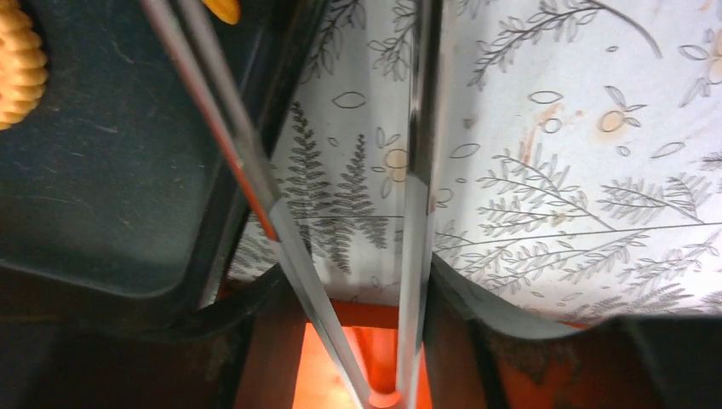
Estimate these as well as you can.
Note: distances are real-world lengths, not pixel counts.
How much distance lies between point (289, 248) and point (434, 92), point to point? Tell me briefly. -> The distance from point (289, 248) to point (434, 92) is 7.4 cm.
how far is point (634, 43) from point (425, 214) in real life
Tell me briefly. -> From point (425, 214) to point (634, 43) it is 8.9 cm.
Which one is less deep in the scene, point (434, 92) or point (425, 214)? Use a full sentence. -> Of point (425, 214) and point (434, 92), the one nearer the lens is point (434, 92).
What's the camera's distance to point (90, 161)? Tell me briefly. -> The range from the camera to point (90, 161) is 12.3 cm.
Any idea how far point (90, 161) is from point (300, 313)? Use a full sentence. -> The segment joining point (90, 161) and point (300, 313) has a length of 8.7 cm.
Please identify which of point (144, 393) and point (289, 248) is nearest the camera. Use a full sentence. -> Between point (144, 393) and point (289, 248), the one more in the foreground is point (144, 393).
